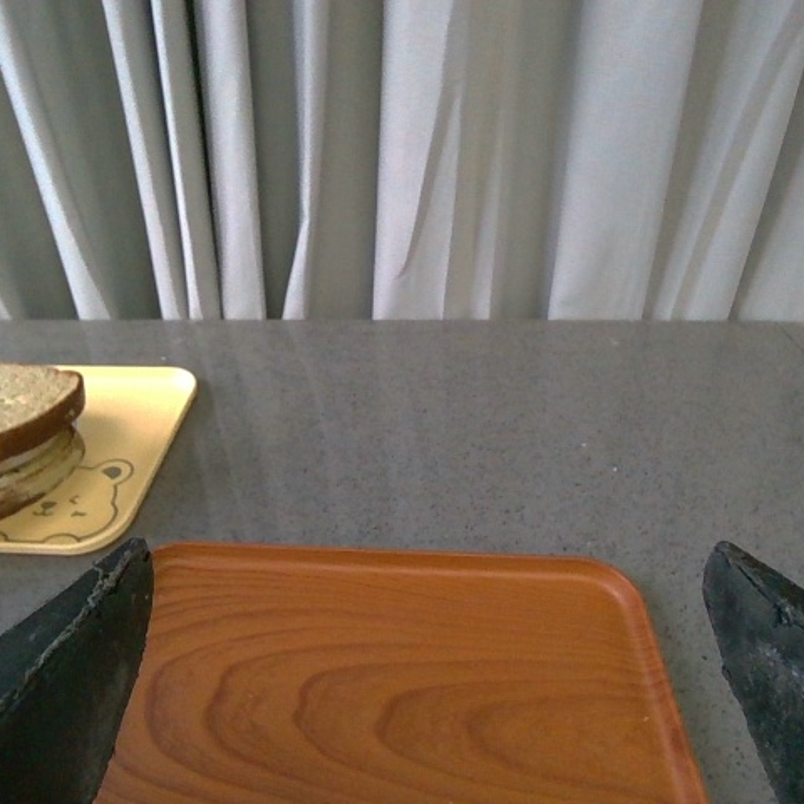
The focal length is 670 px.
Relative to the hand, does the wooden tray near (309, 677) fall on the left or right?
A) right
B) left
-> B
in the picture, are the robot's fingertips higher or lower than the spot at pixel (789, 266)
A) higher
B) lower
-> B
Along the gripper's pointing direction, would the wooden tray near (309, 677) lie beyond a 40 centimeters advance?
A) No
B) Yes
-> A
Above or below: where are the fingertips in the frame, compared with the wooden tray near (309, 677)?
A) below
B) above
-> B
